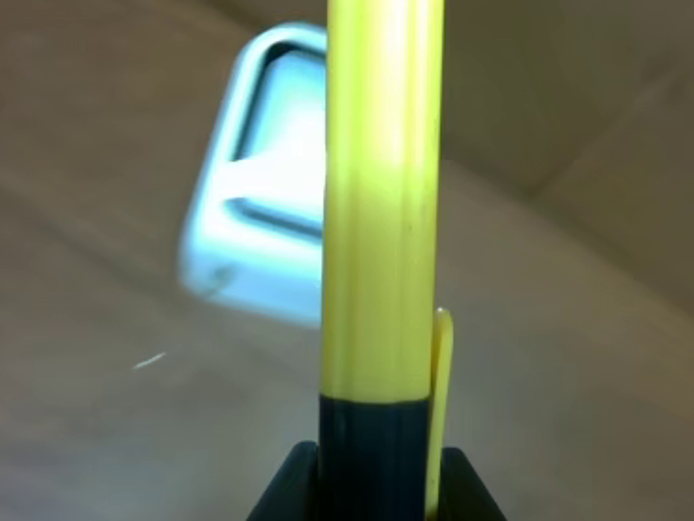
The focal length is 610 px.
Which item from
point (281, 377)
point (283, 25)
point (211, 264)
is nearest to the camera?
point (211, 264)

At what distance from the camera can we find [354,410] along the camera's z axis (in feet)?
0.234

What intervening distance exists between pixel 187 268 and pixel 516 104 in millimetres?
195

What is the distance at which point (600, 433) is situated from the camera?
337 mm

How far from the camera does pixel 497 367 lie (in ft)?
1.114

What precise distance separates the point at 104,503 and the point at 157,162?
0.176 m

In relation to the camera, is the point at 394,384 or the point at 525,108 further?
the point at 525,108

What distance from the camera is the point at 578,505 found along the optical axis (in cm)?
32.2

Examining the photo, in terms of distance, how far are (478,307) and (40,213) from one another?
24.2cm

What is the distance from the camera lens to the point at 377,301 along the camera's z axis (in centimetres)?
7.0

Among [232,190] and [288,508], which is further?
[232,190]

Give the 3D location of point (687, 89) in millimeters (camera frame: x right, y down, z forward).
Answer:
(149, -75, 255)

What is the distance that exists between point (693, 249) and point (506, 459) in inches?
6.16

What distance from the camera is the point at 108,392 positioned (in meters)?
0.303

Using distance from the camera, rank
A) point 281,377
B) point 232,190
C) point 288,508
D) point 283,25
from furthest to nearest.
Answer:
point 283,25 > point 281,377 > point 232,190 > point 288,508

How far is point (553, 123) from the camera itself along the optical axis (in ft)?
1.025

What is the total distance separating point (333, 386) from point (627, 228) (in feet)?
1.045

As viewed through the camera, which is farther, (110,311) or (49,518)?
(110,311)

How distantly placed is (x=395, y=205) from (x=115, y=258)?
0.285 metres

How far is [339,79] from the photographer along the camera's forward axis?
7.0 centimetres

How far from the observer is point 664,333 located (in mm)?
365

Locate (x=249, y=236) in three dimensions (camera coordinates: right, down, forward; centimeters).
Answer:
(-4.3, -1.1, 27.5)

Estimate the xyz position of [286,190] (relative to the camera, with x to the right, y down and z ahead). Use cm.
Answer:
(-2.7, -3.1, 27.7)
